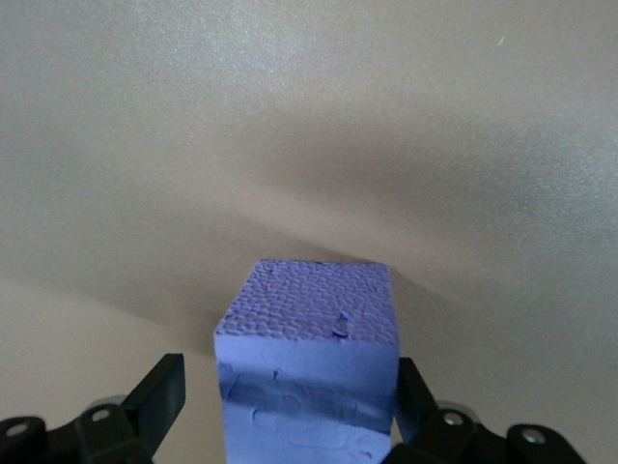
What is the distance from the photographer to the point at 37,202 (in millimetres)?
174

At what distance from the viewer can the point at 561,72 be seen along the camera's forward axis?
137 millimetres

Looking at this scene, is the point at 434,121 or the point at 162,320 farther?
the point at 162,320

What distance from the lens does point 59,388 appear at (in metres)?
0.212

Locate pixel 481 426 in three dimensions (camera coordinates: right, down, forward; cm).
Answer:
(5.0, 5.6, 11.0)

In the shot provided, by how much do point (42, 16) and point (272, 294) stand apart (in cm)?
14.2

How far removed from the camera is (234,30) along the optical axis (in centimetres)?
14.2

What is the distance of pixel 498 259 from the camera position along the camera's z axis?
16.2cm

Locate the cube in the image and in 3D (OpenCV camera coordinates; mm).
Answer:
(309, 319), at (-1, 29, 129)

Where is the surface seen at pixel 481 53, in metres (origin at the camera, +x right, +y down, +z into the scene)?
(0.063, -0.067, 0.137)

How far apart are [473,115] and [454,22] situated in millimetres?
34

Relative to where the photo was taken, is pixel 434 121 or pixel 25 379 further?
pixel 25 379

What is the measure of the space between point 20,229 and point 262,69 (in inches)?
5.56

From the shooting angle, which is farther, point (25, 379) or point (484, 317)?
point (25, 379)

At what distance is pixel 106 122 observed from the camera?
159mm

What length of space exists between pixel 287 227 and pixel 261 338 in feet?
0.199

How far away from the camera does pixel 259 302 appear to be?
0.140 metres

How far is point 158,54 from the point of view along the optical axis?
148 mm
